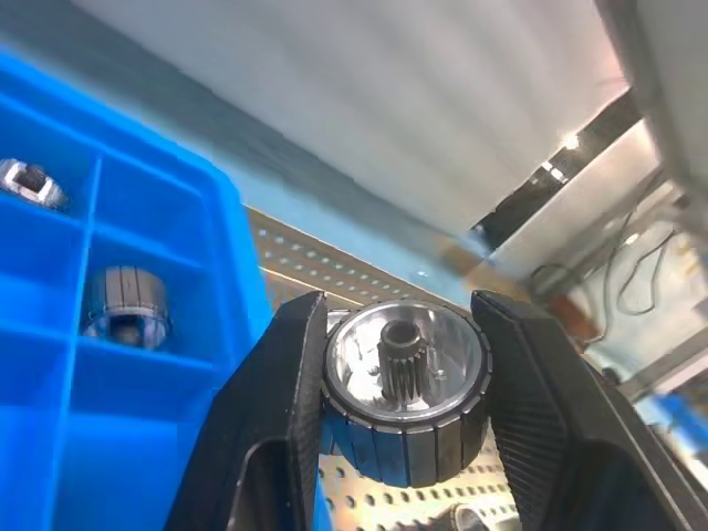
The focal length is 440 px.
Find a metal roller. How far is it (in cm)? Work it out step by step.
Pixel: (406, 362)
Edge pixels: (399, 486), (413, 301)
Span in the image = √((413 - 399)² + (486 - 301)²) = 186 px
Real span ≈ 3.9 cm
Distance = focal length · real span / span in the image = 440 · 3.9 / 186 = 9.2 cm
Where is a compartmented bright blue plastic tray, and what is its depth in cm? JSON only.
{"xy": [102, 417], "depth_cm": 14.7}
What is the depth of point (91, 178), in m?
0.189
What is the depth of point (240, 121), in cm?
50.4
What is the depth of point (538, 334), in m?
0.077
